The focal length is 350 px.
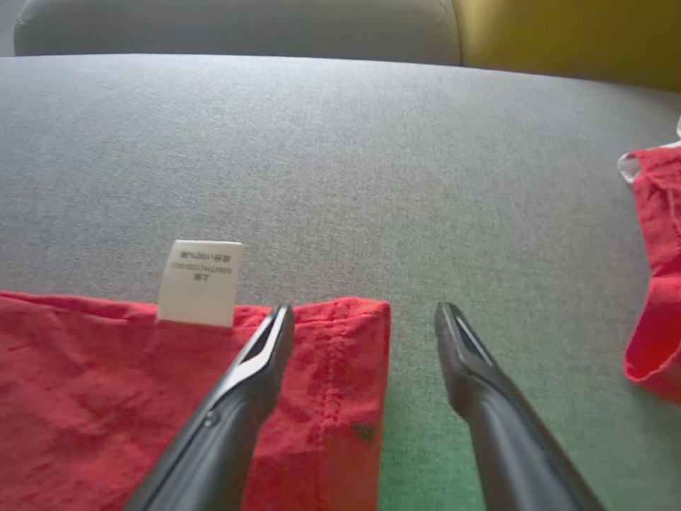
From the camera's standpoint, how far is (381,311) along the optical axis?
117 mm

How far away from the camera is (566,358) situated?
130 millimetres

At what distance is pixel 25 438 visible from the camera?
4.34 inches

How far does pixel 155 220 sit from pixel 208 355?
7.4cm

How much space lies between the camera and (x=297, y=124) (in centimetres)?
20.7

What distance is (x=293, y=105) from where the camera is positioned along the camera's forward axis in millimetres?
220

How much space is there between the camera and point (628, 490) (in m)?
0.108

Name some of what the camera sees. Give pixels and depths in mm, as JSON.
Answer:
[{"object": "label", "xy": [200, 282], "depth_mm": 133}]

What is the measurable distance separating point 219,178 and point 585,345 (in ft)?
0.587

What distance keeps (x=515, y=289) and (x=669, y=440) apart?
0.073 metres

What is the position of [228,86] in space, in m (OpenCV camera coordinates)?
(-0.073, -0.111, 0.233)

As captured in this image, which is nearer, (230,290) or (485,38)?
(230,290)

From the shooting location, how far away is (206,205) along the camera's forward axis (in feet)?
0.554

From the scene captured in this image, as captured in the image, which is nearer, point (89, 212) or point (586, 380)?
point (586, 380)

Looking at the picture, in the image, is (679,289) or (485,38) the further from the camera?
(485,38)

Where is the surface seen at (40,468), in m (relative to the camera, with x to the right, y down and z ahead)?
(-0.092, 0.065, 0.107)

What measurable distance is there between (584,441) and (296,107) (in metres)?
0.217

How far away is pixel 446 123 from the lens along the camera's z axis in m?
0.213
